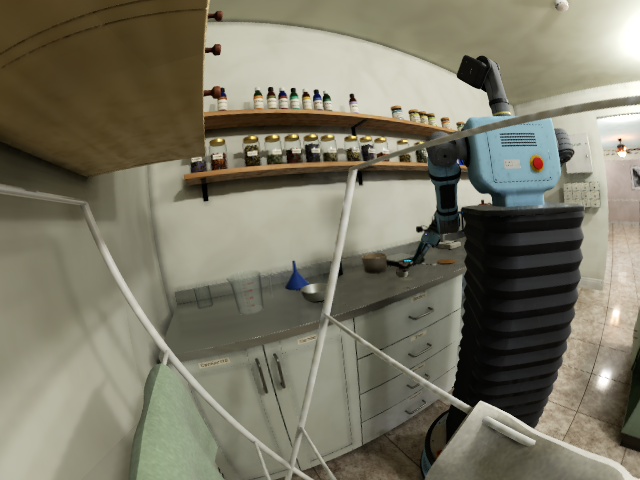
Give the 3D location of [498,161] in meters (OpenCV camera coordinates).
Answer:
(0.459, -0.202, 0.515)

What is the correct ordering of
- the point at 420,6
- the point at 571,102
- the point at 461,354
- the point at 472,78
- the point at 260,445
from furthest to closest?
the point at 571,102 → the point at 420,6 → the point at 461,354 → the point at 472,78 → the point at 260,445

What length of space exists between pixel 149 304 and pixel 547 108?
165.24 inches

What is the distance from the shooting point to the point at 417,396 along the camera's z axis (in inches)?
41.56

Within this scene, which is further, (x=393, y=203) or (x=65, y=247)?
(x=393, y=203)

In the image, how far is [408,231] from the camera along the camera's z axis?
63.81 inches

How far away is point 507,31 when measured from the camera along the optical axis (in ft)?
3.345

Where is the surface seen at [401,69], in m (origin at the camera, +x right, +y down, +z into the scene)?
(0.620, -1.298, 1.552)

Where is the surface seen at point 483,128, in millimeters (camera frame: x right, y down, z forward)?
(152, -104, 185)

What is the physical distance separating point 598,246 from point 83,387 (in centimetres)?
401.1

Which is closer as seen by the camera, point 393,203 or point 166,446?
point 166,446

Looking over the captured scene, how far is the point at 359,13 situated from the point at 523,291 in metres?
1.667

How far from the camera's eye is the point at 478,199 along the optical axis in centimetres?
198.8

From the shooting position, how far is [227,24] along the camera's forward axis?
103.1cm

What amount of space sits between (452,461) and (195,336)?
0.792m

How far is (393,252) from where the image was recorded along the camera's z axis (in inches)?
61.24

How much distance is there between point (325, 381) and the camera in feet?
2.715

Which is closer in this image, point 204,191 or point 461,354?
point 461,354

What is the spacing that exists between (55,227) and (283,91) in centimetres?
112.2

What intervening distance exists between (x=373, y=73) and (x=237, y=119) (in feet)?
3.398

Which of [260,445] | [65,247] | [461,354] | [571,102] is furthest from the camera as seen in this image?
[571,102]

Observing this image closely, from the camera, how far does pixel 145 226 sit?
88.2cm

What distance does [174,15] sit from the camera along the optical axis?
0.351ft
